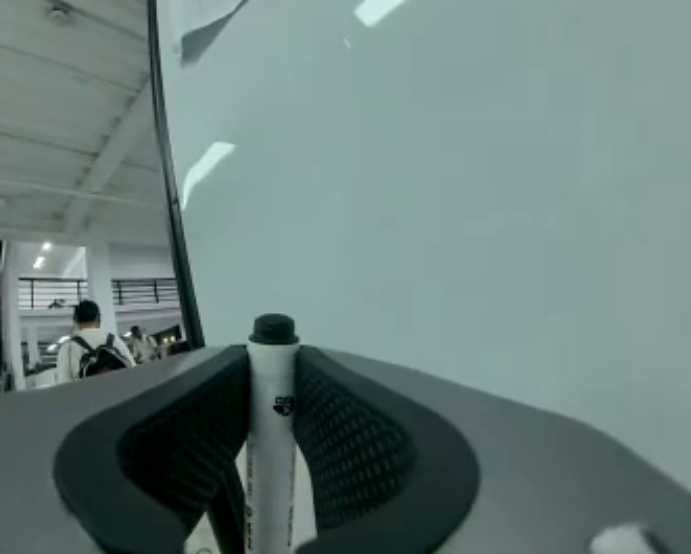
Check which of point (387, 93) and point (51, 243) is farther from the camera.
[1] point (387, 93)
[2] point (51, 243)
2
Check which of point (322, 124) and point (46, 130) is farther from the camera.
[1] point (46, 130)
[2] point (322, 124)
1
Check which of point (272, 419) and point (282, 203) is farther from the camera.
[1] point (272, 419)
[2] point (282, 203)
2
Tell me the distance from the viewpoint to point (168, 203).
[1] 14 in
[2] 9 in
2
